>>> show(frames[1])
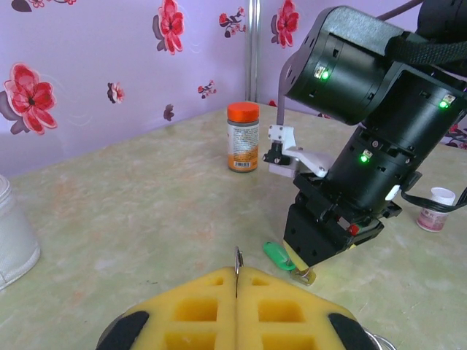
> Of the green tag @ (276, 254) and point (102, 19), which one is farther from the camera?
point (102, 19)
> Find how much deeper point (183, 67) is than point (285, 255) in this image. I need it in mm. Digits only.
402
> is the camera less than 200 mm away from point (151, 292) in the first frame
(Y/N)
N.
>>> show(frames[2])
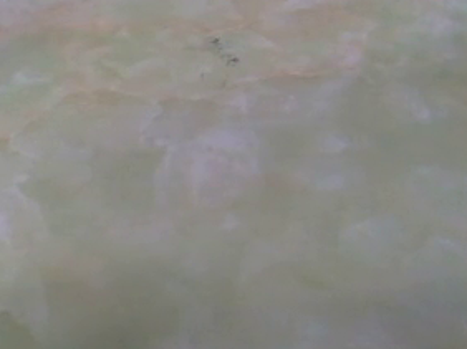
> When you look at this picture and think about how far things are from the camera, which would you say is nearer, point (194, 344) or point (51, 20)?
point (194, 344)
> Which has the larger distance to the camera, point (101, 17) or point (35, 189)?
point (101, 17)
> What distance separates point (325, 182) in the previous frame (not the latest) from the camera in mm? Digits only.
255
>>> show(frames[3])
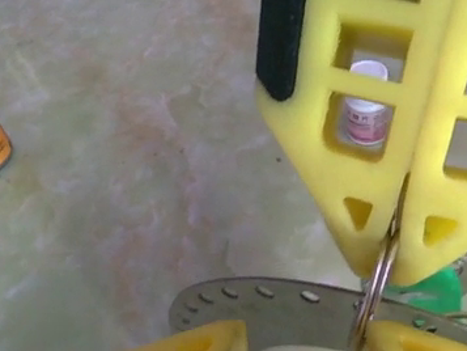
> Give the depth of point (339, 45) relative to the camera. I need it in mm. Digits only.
72
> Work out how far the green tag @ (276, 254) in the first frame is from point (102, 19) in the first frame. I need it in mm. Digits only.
536
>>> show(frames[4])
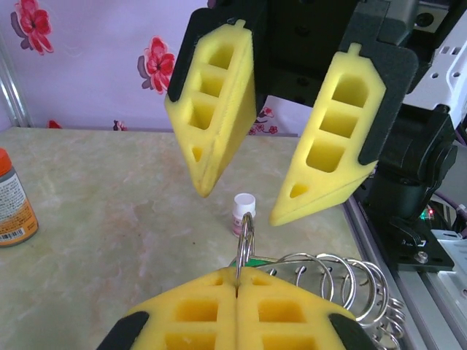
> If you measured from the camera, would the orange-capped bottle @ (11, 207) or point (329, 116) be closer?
point (329, 116)
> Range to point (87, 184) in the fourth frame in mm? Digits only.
463
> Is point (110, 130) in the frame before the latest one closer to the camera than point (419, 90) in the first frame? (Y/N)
N.
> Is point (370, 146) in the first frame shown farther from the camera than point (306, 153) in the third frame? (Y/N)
Y.
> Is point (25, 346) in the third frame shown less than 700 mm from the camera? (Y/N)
Y.
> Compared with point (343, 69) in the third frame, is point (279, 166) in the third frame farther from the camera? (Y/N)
Y.
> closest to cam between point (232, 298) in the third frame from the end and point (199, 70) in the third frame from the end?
point (232, 298) in the third frame from the end
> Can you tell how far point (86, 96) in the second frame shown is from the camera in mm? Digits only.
225
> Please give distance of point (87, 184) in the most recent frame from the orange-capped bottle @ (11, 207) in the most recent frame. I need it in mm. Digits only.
142
